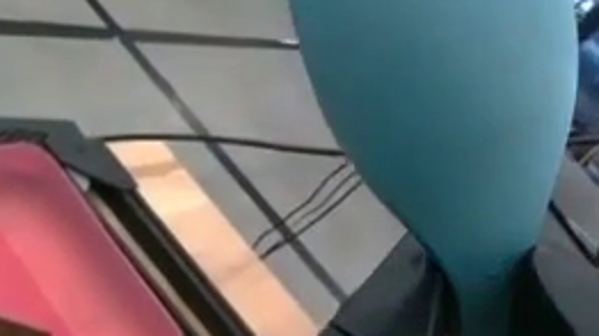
Check if point [348, 252] is closer to camera than the long teal spoon at pixel [426, 8].
A) Yes
B) No
B)
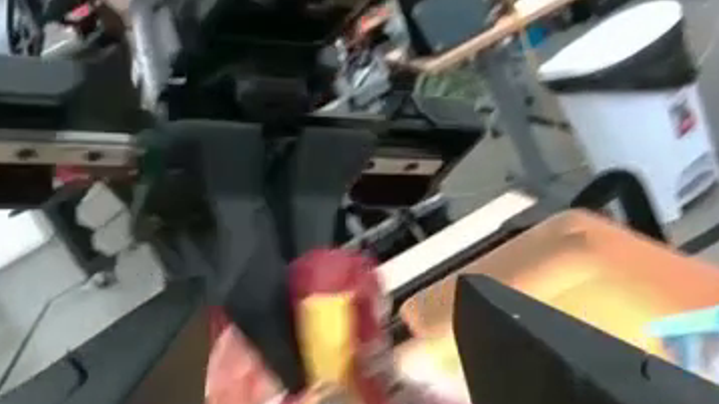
Check if point [709, 169] is closer to camera than the bag at pixel [324, 356].
A) Yes
B) No
B)
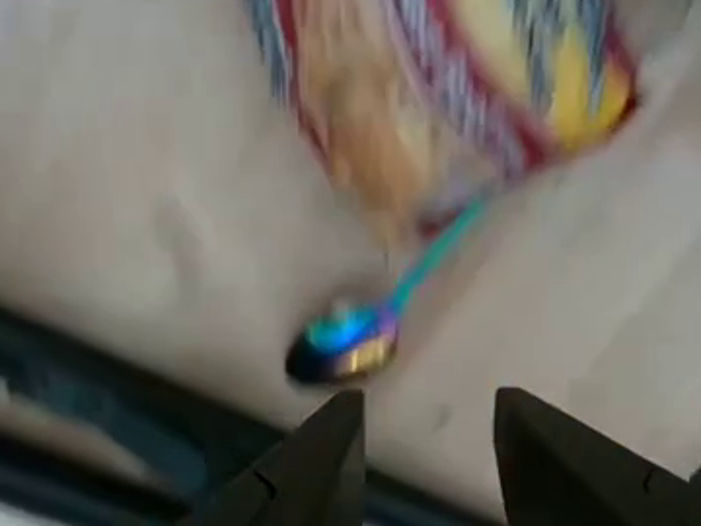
Check if point [150, 98] is closer to camera than the small iridescent spoon at pixel [345, 336].
A) No
B) Yes
B)
